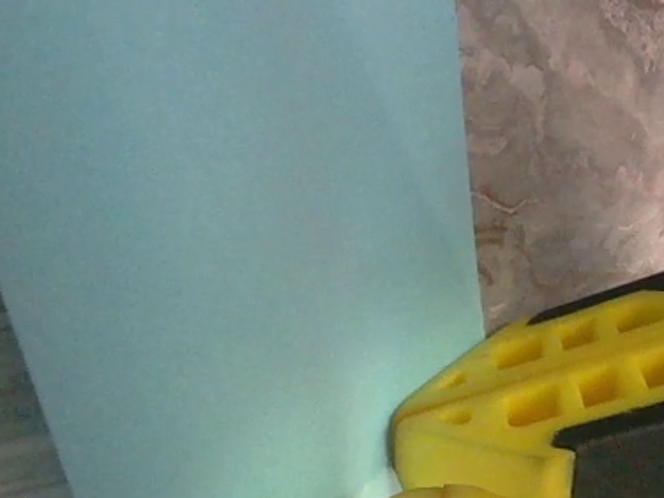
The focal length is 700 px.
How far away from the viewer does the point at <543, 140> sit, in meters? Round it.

0.15 m

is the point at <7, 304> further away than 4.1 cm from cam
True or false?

True

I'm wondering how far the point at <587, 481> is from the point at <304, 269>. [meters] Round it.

0.05 m

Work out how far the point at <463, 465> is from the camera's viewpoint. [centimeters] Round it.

11 cm

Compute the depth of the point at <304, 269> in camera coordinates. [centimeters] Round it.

11 cm

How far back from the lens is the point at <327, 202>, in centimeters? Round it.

11 cm

